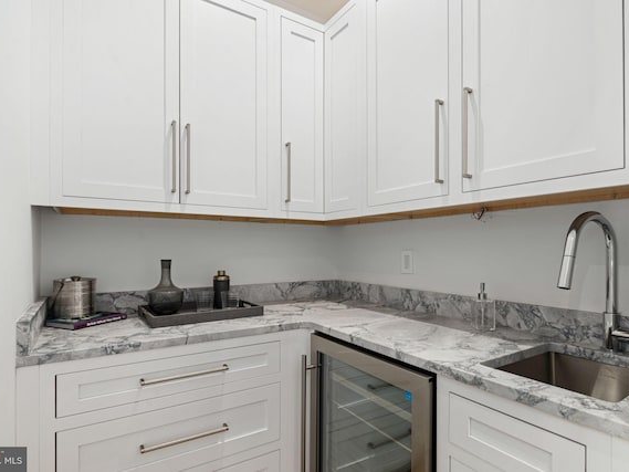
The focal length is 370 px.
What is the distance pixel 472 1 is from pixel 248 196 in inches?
43.4

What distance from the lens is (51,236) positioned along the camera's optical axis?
1.56 metres

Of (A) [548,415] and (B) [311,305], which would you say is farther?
(B) [311,305]

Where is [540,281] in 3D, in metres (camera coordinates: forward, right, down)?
(1.36, 0.81, 0.16)

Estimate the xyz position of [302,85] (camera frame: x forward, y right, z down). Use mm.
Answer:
(1838, -61, -745)

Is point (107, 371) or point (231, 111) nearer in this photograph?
point (107, 371)

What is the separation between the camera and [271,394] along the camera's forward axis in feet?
4.73

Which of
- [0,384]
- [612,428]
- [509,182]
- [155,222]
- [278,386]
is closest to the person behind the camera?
[612,428]

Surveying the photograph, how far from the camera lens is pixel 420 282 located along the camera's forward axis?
1.81 metres

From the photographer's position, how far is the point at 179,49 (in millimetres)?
1509

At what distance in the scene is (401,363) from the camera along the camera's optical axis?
3.77 ft

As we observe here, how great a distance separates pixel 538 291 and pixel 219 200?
1299mm

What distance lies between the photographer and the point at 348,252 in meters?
2.26

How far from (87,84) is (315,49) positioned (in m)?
1.07

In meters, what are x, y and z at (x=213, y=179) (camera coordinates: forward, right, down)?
(1.60, -0.44, -0.24)

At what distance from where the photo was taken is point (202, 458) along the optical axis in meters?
1.29

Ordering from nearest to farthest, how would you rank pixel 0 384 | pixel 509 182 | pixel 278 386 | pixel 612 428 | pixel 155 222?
pixel 612 428 < pixel 0 384 < pixel 509 182 < pixel 278 386 < pixel 155 222

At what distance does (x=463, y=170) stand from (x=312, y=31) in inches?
45.4

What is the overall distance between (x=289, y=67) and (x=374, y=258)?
1079 millimetres

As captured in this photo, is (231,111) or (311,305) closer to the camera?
(231,111)

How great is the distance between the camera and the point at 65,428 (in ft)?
3.55

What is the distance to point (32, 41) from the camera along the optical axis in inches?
49.4

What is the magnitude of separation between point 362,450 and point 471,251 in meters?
0.90
